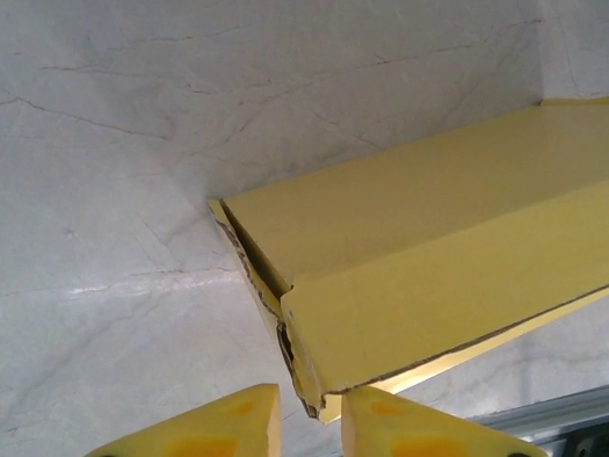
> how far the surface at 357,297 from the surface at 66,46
Measured point to point, the surface at 357,297 and the surface at 66,46 are 161 millimetres apart.
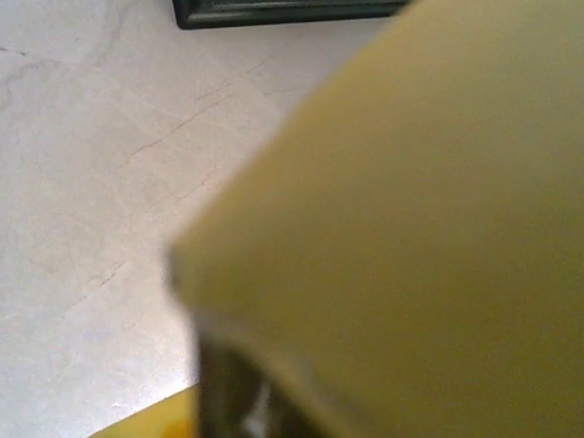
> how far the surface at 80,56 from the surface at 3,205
Measured point to point, the surface at 80,56 and the surface at 3,205 are 76 millimetres apart.
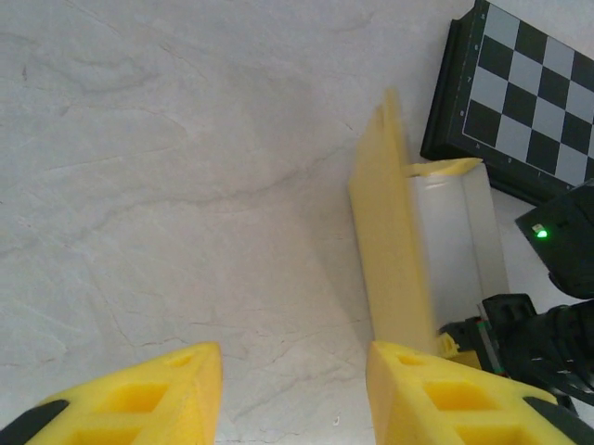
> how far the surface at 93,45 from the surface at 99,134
Measured point to point, the surface at 93,45 and the surface at 99,134 are 82 millimetres apart.
